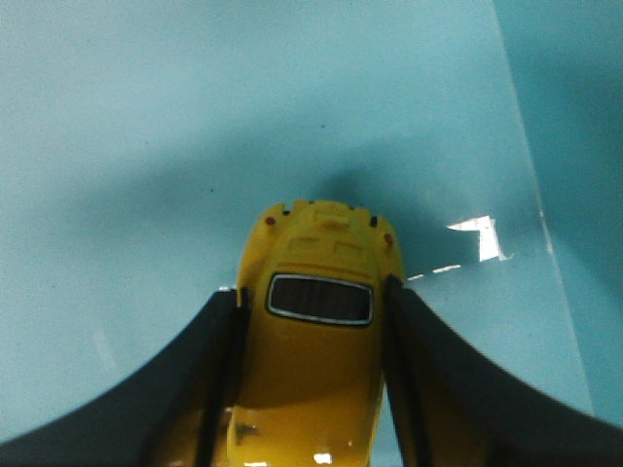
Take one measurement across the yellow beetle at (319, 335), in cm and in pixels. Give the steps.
True size ≈ 3.2 cm
Opposite edges: (249, 331), (381, 340)
Size in pixels = √((381 - 249)² + (340 - 331)²) = 132 px
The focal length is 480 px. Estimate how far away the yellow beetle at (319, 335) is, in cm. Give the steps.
Depth = focal length · true size / size in pixels = 480 · 3.2 / 132 = 11.6 cm
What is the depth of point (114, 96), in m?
0.17
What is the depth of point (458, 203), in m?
0.16
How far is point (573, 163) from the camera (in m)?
0.14
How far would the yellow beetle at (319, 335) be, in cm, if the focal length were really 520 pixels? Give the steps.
Depth = focal length · true size / size in pixels = 520 · 3.2 / 132 = 12.6 cm
